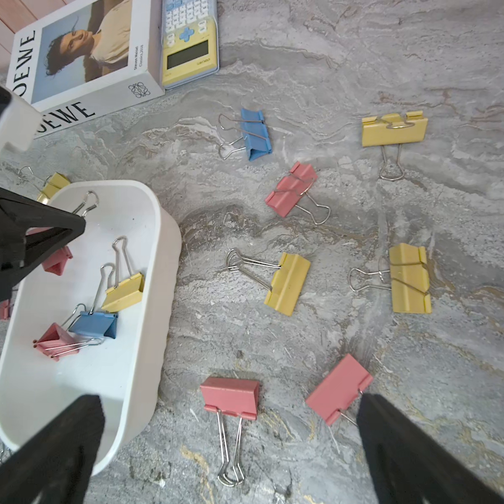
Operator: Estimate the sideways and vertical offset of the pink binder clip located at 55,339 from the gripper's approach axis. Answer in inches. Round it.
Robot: To line the gripper up with the pink binder clip located at 55,339 in its own frame, it should move 7in left and 5in down.
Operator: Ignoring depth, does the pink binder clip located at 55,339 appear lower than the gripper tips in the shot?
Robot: No.
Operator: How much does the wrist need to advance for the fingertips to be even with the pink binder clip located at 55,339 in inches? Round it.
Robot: 6in or so.
